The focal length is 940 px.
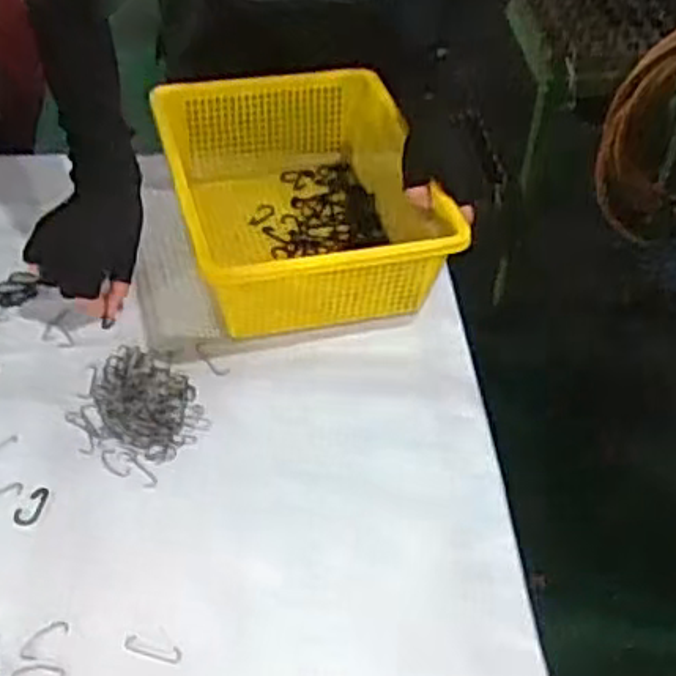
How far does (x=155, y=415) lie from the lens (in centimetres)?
79.3

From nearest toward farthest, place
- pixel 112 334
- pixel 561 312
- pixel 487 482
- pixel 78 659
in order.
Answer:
pixel 78 659, pixel 487 482, pixel 112 334, pixel 561 312

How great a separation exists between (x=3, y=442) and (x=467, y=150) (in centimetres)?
105.0

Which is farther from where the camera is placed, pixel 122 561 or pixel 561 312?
pixel 561 312

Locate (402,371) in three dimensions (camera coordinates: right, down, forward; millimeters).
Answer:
(59, 32, 855)

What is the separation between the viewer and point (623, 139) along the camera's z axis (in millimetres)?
1567

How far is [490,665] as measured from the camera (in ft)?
2.129

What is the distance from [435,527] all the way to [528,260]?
1.188 m

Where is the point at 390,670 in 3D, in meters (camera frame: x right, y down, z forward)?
(0.037, 0.239, 0.648)

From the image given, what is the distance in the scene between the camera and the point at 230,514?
0.735m

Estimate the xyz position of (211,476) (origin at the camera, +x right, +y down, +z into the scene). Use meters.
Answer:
(-0.102, 0.114, 0.755)

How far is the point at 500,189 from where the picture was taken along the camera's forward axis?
5.586ft

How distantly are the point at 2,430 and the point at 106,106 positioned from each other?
318 millimetres

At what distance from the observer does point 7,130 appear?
1191mm

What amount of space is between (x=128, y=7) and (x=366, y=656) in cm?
84.2

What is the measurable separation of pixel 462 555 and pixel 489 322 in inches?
49.44

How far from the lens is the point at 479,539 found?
721mm

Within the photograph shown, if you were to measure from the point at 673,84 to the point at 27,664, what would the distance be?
4.151 feet

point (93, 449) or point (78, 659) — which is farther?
point (93, 449)

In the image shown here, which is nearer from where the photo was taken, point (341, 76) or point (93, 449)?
point (93, 449)

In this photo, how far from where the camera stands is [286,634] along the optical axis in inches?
26.23

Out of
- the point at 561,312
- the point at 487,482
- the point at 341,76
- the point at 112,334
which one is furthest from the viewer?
the point at 561,312

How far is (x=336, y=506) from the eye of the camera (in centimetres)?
74.8
